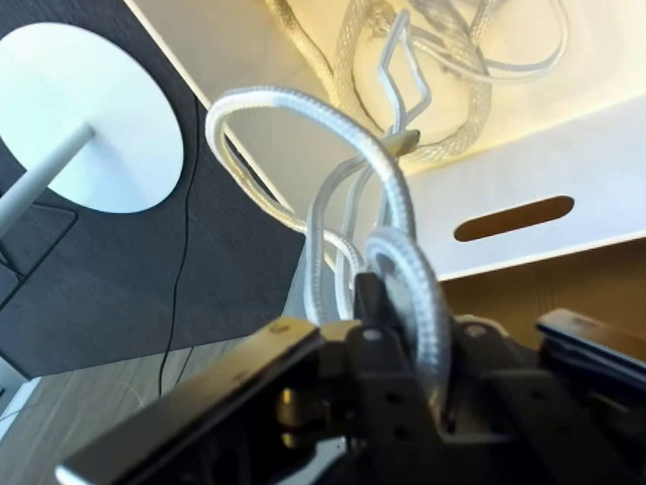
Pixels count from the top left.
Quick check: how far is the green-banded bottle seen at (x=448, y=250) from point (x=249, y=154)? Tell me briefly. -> I can't tell, because I don't see any green-banded bottle.
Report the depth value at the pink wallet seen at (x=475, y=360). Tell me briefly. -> This image doesn't seem to have a pink wallet in it.
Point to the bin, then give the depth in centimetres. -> (x=622, y=184), 44.2cm
